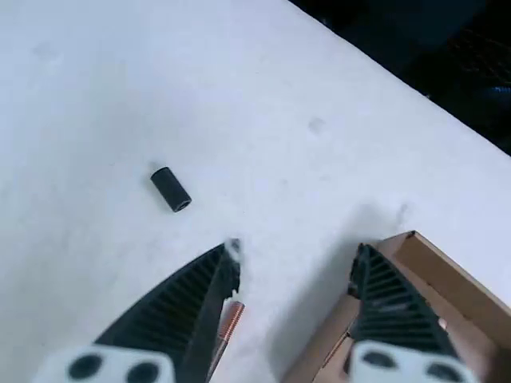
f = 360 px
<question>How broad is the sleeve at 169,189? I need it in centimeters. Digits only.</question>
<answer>1.6</answer>
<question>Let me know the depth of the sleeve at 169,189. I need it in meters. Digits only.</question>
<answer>0.271</answer>
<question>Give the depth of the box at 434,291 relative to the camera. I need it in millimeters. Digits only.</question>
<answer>281</answer>
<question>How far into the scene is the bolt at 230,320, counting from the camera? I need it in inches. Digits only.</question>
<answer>10.2</answer>
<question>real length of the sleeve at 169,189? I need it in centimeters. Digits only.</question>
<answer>3.5</answer>
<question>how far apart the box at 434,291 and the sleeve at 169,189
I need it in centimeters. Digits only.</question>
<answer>21.8</answer>
